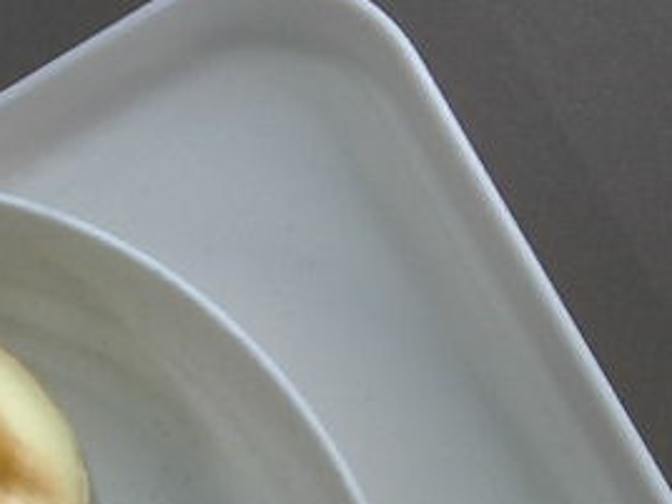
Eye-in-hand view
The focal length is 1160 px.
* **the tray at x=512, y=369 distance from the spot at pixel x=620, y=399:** 1.8 cm
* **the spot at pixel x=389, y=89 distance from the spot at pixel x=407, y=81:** 0.4 cm
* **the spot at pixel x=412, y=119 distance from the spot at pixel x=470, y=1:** 2.5 cm
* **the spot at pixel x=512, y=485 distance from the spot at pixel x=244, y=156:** 7.6 cm
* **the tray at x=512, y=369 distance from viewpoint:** 20.1 cm
